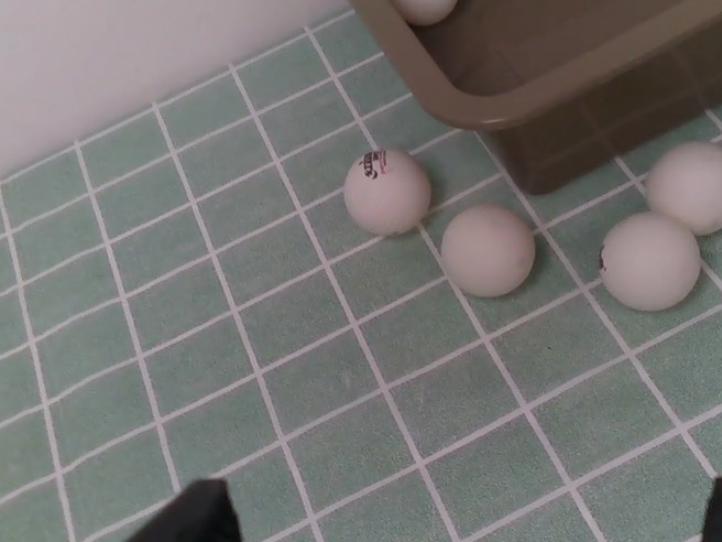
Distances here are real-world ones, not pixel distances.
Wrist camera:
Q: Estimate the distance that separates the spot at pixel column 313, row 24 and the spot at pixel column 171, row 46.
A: 7.9 cm
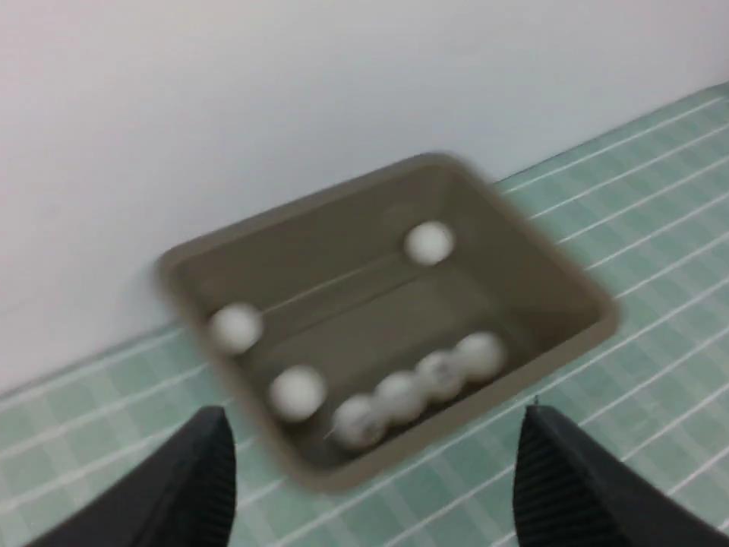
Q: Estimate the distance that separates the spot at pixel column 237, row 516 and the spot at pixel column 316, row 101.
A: 29.7 cm
